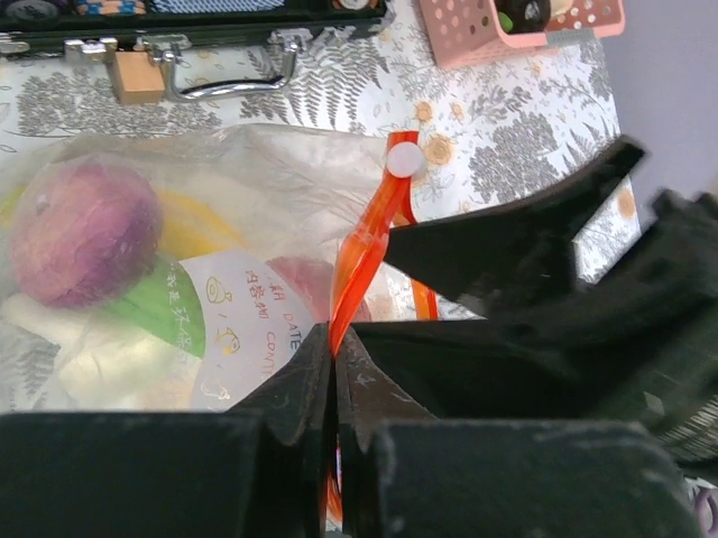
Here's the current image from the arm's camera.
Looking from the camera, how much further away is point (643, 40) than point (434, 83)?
0.151 m

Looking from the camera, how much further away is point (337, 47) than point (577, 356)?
0.289 m

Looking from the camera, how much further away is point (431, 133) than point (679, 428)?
0.319 m

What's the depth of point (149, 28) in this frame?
0.293 m

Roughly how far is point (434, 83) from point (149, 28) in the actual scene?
0.275 m

